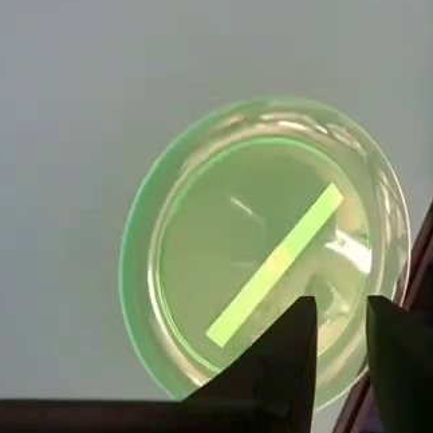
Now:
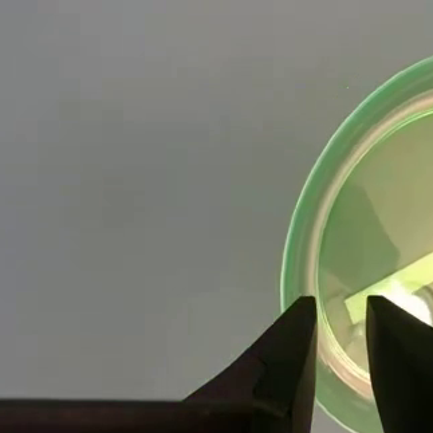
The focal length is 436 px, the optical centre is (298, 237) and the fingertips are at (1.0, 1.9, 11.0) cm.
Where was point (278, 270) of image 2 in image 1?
[125, 332]
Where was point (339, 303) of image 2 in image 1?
[201, 335]
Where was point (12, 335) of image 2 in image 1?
out of view
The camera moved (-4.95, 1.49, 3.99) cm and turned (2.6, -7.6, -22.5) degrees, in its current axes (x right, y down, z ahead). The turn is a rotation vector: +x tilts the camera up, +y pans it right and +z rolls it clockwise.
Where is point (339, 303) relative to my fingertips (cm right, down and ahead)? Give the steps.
Match in image 1: (201, 335)
Lens distortion: small
Without the rotation = (201, 335) rotated by (-2.6, 7.6, 22.5) degrees = (225, 320)
Disparity in x = 225 - 339 = -114 px
Pixels from centre = 225 - 298 = -73 px
Depth = (focal length · move right - pixels from centre · move ahead) / disparity = (436 · (-4.95) - (-73) · 3.99) / (-114) = (-2158.2 - (-291.27)) / (-114) = -1866.93 / (-114) = 16.4 cm
Right of the camera = (x - centre x) · depth / focal length = (339 - 298) · 16.4 / 436 = 1.5 cm
Down from the camera = (y - centre y) · depth / focal length = (303 - 237) · 16.4 / 436 = 2.5 cm
Offset = (right, down, depth) - fingertips = (1.5, 2.5, 16.4) - (1.0, 1.9, 11.0) = (0.5, 0.6, 5.4) cm
If I closed now, would that point be between the fingertips? no
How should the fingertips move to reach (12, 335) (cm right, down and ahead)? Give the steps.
Match in image 1: out of view, so can't triangulate
Depth ≈ 12.5 cm
Right of the camera = (x - centre x) · depth / focal length = (12 - 298) · 12.5 / 436 = -8.2 cm
Down from the camera = (y - centre y) · depth / focal length = (335 - 237) · 12.5 / 436 = 2.8 cm
Offset = (right, down, depth) - fingertips = (-8.2, 2.8, 12.5) - (1.0, 1.9, 11.0) = (-9.2, 0.9, 1.5) cm
If I closed now, would that point be between the fingertips? no
